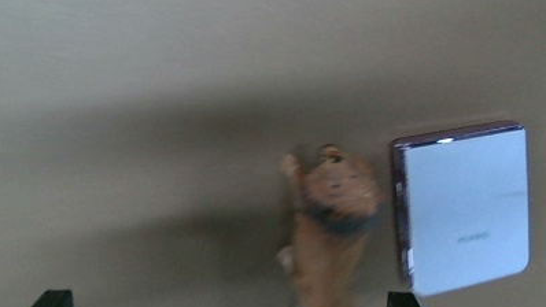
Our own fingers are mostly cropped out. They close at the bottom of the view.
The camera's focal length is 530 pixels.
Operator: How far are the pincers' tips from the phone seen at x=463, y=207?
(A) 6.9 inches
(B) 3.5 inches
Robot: (A) 6.9 inches
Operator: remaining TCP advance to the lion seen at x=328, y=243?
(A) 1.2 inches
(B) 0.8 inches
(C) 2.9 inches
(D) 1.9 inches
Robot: (C) 2.9 inches
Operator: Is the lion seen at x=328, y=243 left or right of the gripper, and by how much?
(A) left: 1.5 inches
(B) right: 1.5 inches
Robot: (B) right: 1.5 inches
